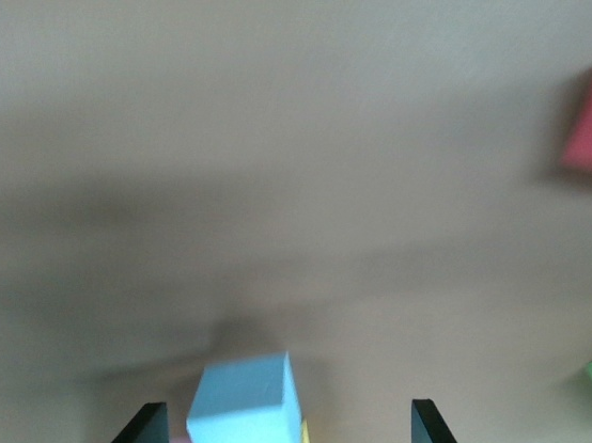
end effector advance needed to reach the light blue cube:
7 centimetres
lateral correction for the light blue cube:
3 centimetres left
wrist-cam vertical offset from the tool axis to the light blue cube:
4 centimetres down
